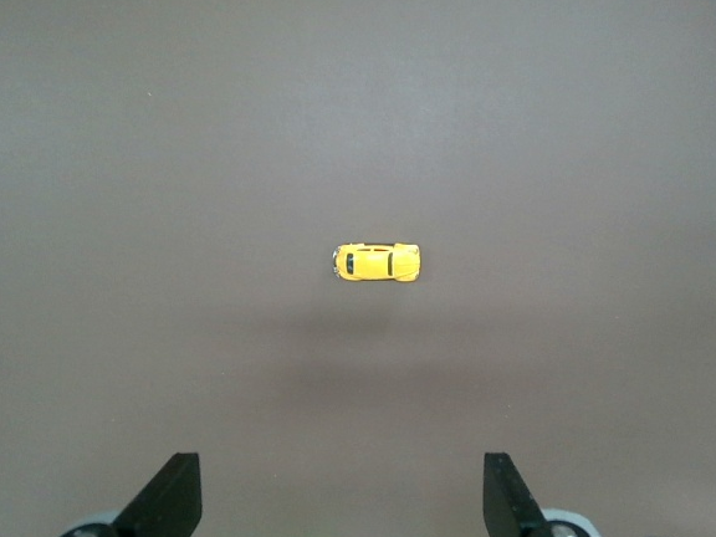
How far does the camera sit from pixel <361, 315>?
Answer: Somewhere near 64.2 cm.
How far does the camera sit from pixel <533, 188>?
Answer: Somewhere near 60.4 cm.
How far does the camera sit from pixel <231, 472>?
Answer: Somewhere near 68.6 cm.
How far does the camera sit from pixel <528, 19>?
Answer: Somewhere near 57.5 cm.
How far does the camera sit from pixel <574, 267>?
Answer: Somewhere near 61.5 cm.
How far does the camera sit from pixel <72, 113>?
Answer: Somewhere near 62.6 cm.
